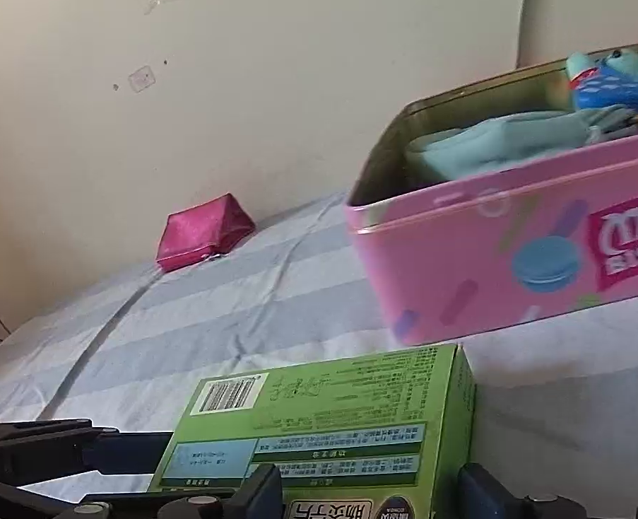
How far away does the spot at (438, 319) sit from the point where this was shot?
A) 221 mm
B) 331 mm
A) 221 mm

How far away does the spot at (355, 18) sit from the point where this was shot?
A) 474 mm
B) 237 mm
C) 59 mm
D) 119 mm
A) 474 mm

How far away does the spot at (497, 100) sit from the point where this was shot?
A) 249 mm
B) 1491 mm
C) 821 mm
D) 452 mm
D) 452 mm

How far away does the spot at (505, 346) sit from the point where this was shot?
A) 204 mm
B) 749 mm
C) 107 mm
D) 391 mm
A) 204 mm

